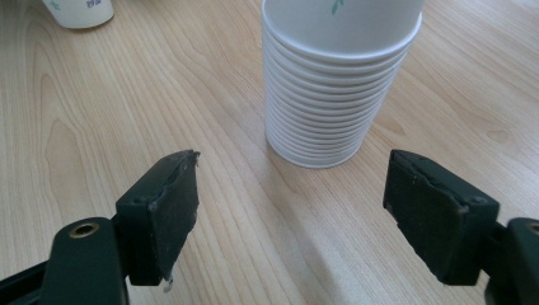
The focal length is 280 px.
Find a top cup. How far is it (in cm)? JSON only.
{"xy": [348, 29], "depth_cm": 10.1}
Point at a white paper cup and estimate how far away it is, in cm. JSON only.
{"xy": [78, 14], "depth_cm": 25.8}
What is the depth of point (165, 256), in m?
0.073
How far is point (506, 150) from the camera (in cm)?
19.6
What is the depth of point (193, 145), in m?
0.202
